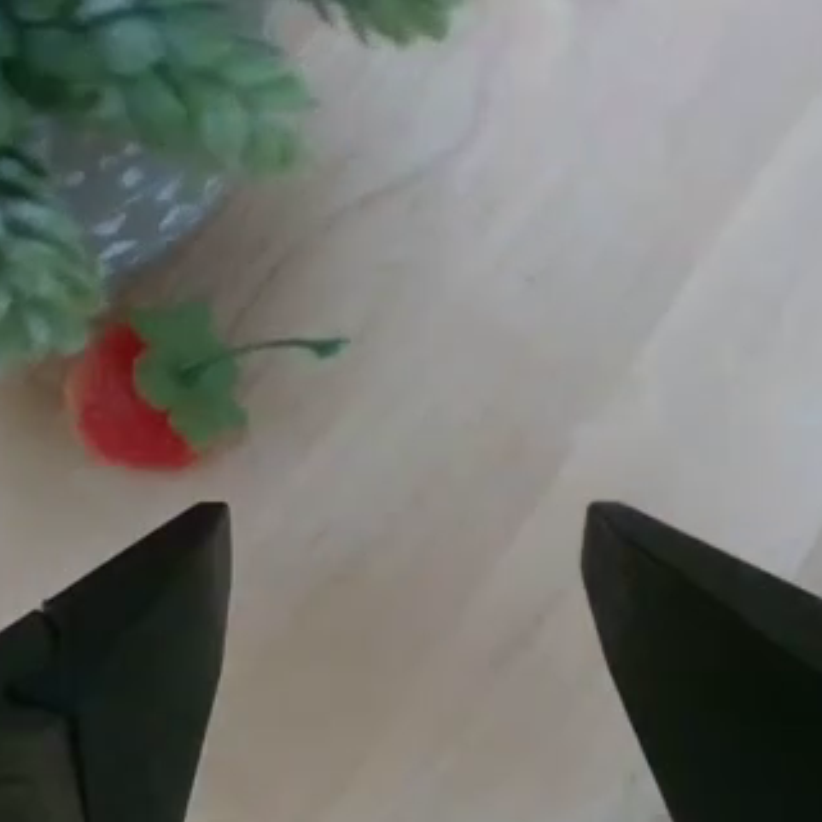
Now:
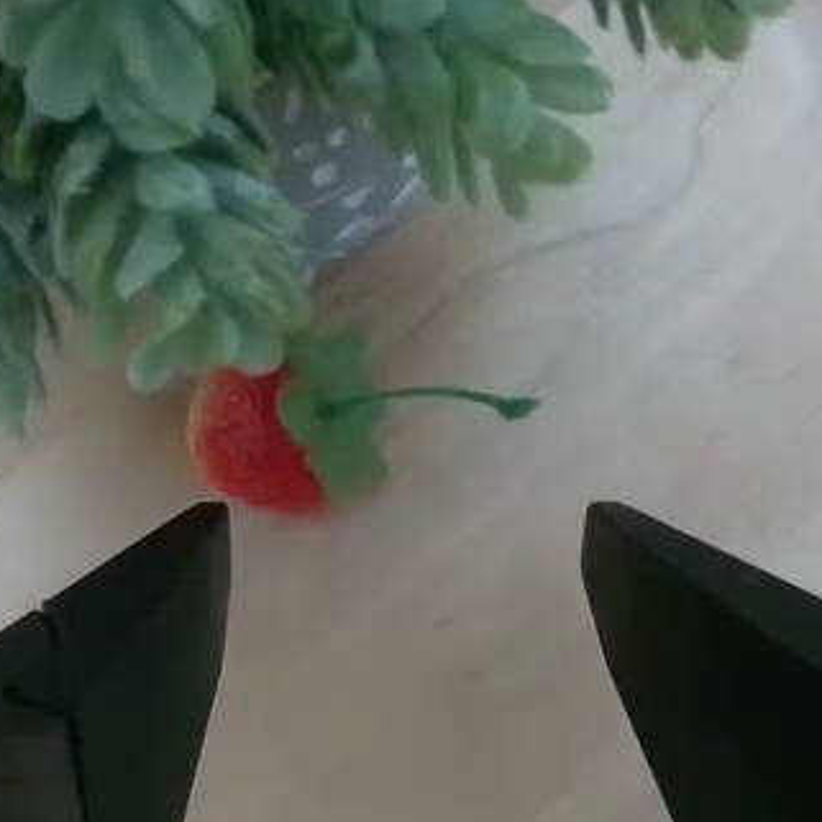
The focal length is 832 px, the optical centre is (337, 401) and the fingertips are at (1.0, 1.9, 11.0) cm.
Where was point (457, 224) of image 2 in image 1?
[284, 190]
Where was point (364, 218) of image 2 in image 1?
[182, 206]
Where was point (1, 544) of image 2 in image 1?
out of view
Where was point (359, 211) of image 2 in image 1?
[174, 201]
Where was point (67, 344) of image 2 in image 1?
out of view
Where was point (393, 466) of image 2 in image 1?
[251, 416]
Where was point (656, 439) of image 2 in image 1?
[474, 356]
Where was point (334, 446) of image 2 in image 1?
[194, 406]
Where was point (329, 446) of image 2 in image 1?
[189, 407]
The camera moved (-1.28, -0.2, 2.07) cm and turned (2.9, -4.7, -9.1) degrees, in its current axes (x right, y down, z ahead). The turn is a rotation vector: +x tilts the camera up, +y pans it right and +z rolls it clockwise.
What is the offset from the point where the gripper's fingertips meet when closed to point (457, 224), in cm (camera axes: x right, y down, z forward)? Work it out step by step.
Same point in image 1: (284, 190)
Lens distortion: small
Corrected for the turn = (284, 190) rotated by (-2.9, 4.7, 9.1) degrees = (383, 234)
Parallax in x = 383 - 457 = -74 px
Pixels from centre = 383 - 337 = 46 px
Depth = (focal length × move right - pixels from centre × move ahead) / parallax = (832 × (-1.28) - 46 × 2.07) / (-74) = (-1064.96 - 95.22) / (-74) = -1160.18 / (-74) = 15.7 cm
Right of the camera = (x - centre x) × depth / focal length = (457 - 337) × 15.7 / 832 = 2.3 cm
Down from the camera = (y - centre y) × depth / focal length = (224 - 401) × 15.7 / 832 = -3.3 cm
Offset = (right, down, depth) - fingertips = (2.3, -3.3, 15.7) - (1.0, 1.9, 11.0) = (1.3, -5.2, 4.7) cm
Between the fingers? no
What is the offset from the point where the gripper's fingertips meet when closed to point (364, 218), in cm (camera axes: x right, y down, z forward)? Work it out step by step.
Same point in image 1: (182, 206)
Lens distortion: small
Corrected for the turn = (182, 206) rotated by (-2.9, 4.7, 9.1) degrees = (281, 235)
Parallax in x = 281 - 364 = -83 px
Pixels from centre = 281 - 337 = -56 px
Depth = (focal length × move right - pixels from centre × move ahead) / parallax = (832 × (-1.28) - (-56) × 2.07) / (-83) = (-1064.96 - (-115.92)) / (-83) = -949.04 / (-83) = 11.4 cm
Right of the camera = (x - centre x) × depth / focal length = (364 - 337) × 11.4 / 832 = 0.4 cm
Down from the camera = (y - centre y) × depth / focal length = (218 - 401) × 11.4 / 832 = -2.5 cm
Offset = (right, down, depth) - fingertips = (0.4, -2.5, 11.4) - (1.0, 1.9, 11.0) = (-0.6, -4.4, 0.4) cm
Between the fingers? no
